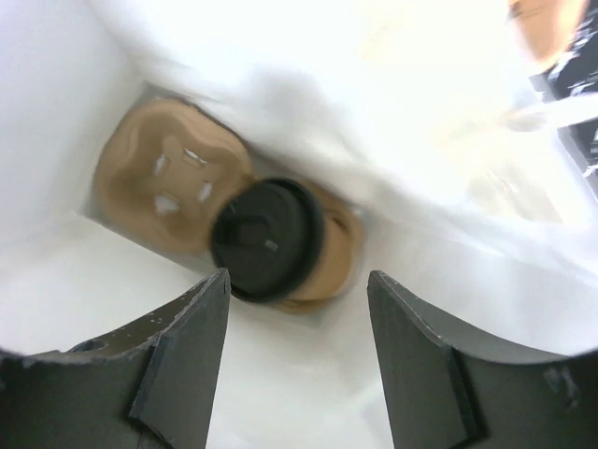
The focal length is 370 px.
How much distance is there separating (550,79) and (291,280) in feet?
1.056

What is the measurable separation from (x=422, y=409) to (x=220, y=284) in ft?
0.252

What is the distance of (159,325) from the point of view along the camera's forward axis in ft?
0.288

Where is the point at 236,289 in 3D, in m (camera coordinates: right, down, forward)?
(-0.045, 0.042, 0.253)

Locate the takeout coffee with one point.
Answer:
(268, 238)

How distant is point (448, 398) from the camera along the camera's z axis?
0.223 ft

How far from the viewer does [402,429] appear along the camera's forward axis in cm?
10.0

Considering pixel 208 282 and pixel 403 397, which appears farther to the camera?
pixel 208 282

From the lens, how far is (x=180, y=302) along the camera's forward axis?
0.106 m

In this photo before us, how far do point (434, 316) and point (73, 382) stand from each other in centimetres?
7.9

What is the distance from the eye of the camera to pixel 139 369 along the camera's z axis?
66 mm

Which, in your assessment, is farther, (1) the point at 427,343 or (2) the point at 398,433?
(2) the point at 398,433

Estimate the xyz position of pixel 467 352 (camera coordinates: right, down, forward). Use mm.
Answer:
(30, 22, 66)

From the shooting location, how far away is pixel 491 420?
5.8 centimetres

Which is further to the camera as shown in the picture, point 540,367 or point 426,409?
point 426,409

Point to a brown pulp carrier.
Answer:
(163, 182)

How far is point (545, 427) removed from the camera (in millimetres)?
46

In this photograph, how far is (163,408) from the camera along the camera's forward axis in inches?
3.04

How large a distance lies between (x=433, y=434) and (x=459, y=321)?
2.8 centimetres
